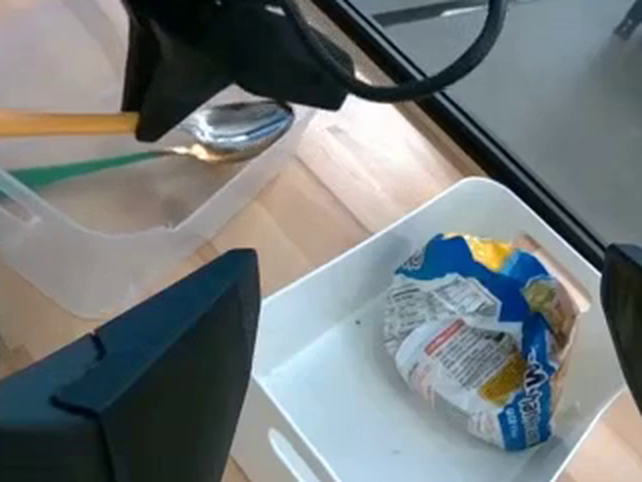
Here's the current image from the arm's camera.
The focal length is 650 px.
<question>Which side should I shove the white bin at [97, 237] from, right or left, so it slides out of the frame across the more distant side edge?
A. right
B. left</question>
<answer>B. left</answer>
<question>From the middle of the image, which direction, left or right, should a sideways sweep go so that it meets the food packet at [479, 307] on its way to the border?
A. right
B. left</question>
<answer>A. right</answer>
<question>Which image direction, left or right, takes a centred tool away from the food packet at [479, 307]?
A. right
B. left</question>
<answer>B. left</answer>
<question>To centre the white bin at [97, 237] in the photo, should the white bin at [97, 237] be slid left or right, as seen from the camera?
A. right
B. left</question>
<answer>A. right</answer>
